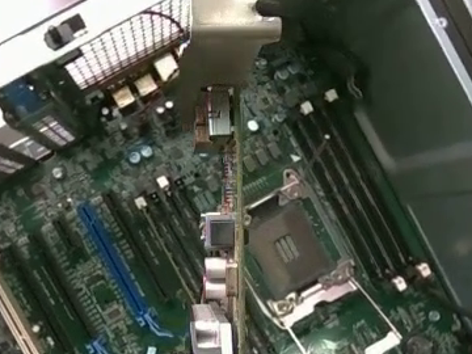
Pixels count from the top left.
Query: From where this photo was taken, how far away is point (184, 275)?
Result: 37.1 cm
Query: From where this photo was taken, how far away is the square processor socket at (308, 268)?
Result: 38.3 cm
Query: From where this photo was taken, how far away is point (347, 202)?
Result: 39.2 cm
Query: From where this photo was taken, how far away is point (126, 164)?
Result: 37.6 cm
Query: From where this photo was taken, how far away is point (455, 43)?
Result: 25.3 cm
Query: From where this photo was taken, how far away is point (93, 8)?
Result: 23.3 cm
